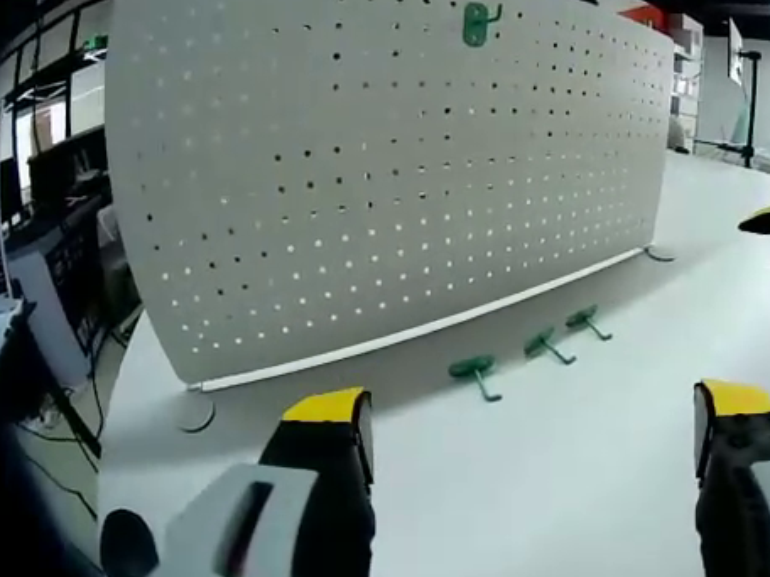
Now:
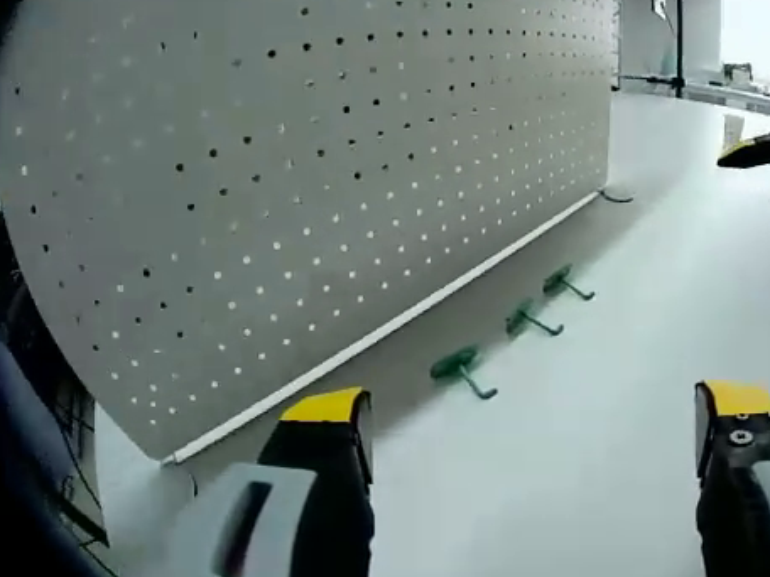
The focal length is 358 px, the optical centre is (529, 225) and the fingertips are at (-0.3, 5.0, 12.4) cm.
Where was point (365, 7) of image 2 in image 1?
[445, 57]
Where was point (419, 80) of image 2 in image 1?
[485, 124]
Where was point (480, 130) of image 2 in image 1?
[534, 175]
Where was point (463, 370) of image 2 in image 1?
[478, 375]
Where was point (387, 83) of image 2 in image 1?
[458, 123]
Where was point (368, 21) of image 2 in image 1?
[447, 69]
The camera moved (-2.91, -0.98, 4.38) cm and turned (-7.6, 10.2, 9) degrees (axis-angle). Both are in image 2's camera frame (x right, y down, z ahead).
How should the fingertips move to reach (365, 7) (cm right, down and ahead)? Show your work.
Same point in image 1: (445, 57)
Lens distortion: too large to triangulate
Depth ≈ 20.5 cm
Right of the camera ≈ -12.0 cm
Down from the camera ≈ -15.9 cm
From the fingertips = (right, down, depth) - fingertips = (-12.0, -15.9, 20.5) - (-0.3, 5.0, 12.4) = (-11.7, -20.9, 8.1) cm
Between the fingers? no
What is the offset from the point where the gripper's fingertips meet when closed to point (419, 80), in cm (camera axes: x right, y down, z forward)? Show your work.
Same point in image 1: (485, 124)
Lens distortion: too large to triangulate
Depth ≈ 26.7 cm
Right of the camera ≈ -9.0 cm
Down from the camera ≈ -11.9 cm
From the fingertips = (right, down, depth) - fingertips = (-9.0, -11.9, 26.7) - (-0.3, 5.0, 12.4) = (-8.7, -16.9, 14.3) cm
Between the fingers? no
